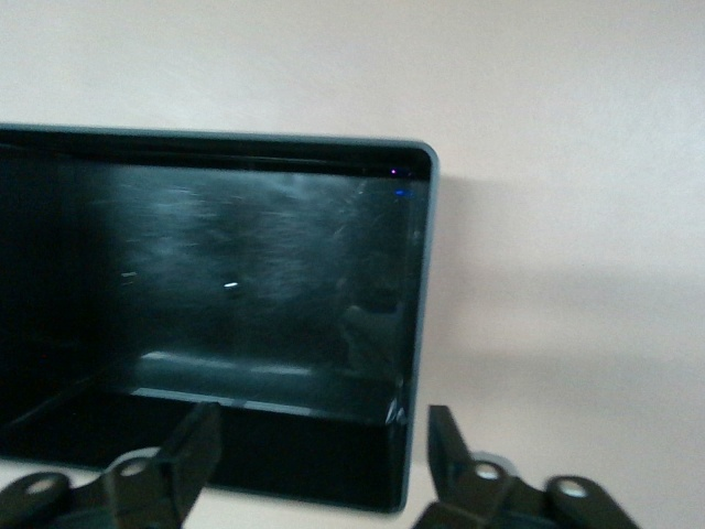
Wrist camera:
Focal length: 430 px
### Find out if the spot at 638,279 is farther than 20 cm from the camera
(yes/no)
yes

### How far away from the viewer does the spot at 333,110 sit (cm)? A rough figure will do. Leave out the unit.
33

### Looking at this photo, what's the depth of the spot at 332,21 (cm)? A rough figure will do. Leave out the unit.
32

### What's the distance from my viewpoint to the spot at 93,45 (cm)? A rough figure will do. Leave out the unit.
35

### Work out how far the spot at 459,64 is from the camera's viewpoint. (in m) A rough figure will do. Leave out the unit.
0.32

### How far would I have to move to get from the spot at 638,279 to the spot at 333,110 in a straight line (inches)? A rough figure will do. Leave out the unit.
11

